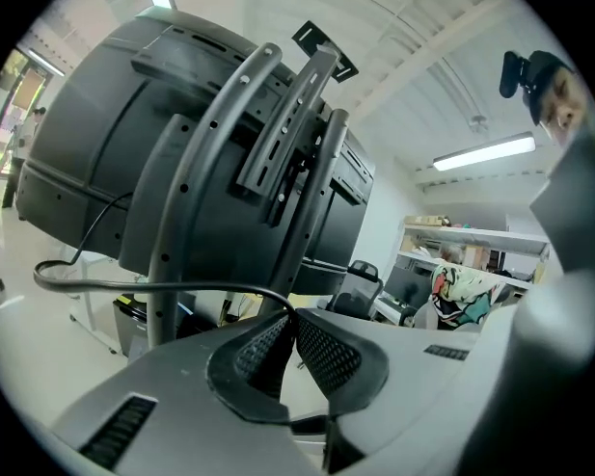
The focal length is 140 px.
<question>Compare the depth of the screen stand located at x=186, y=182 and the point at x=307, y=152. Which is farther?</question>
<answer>the point at x=307, y=152</answer>
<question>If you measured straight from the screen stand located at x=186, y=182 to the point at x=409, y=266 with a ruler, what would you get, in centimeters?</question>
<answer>approx. 302.9 cm</answer>
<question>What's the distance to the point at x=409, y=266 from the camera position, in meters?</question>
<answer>approx. 2.218 m</answer>
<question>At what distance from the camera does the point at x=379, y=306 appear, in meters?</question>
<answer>approx. 1.555 m</answer>
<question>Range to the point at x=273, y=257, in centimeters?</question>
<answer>approx. 36.6 cm</answer>
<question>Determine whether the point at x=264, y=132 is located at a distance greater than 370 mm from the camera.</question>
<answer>nope</answer>
